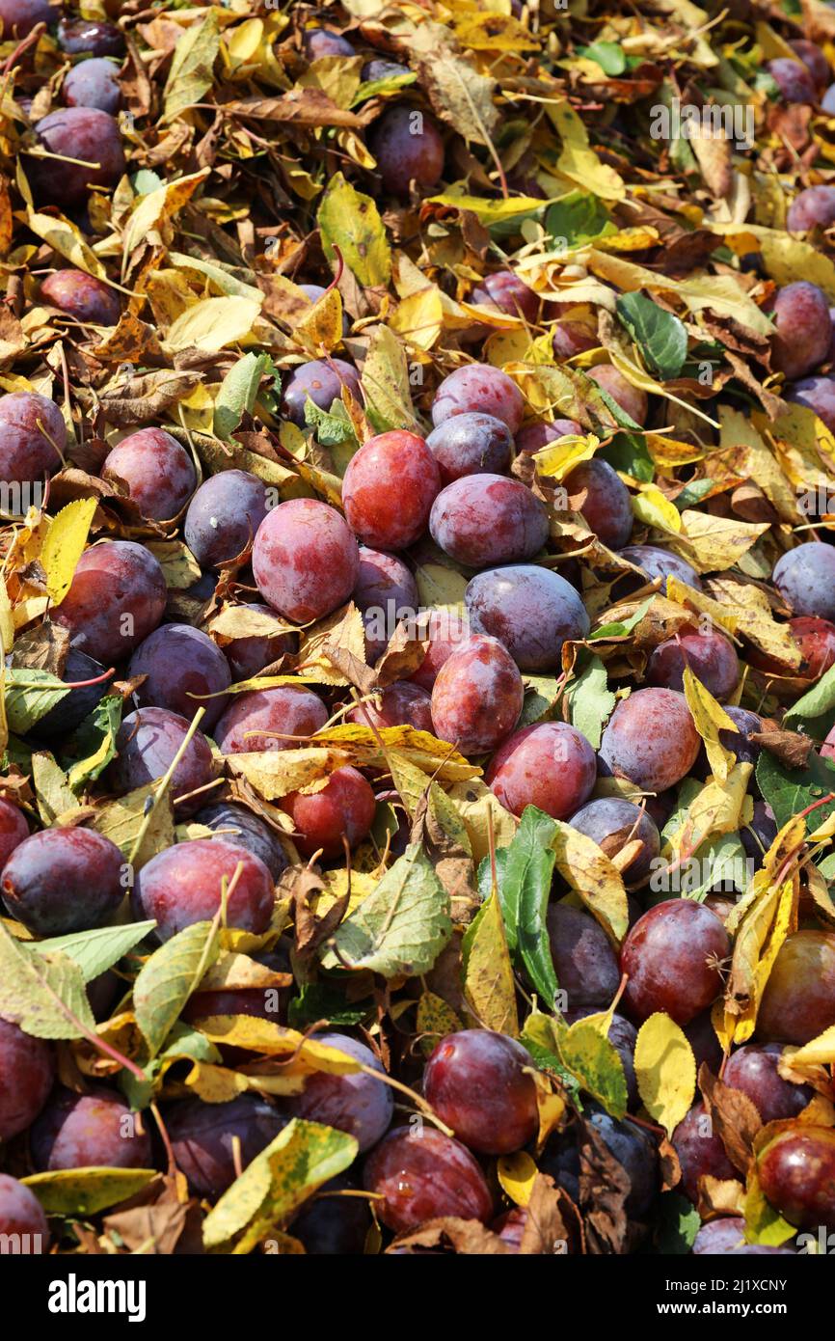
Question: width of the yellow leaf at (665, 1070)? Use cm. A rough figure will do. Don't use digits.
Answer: Two centimetres.

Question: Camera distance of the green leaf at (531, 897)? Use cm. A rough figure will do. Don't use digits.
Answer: Fifty-four centimetres.

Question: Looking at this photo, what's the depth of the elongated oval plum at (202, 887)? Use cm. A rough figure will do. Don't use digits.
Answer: Fifty-one centimetres.

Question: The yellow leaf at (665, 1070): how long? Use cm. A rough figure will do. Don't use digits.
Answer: Four centimetres.

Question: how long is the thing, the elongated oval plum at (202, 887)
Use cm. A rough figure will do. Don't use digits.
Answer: Four centimetres.

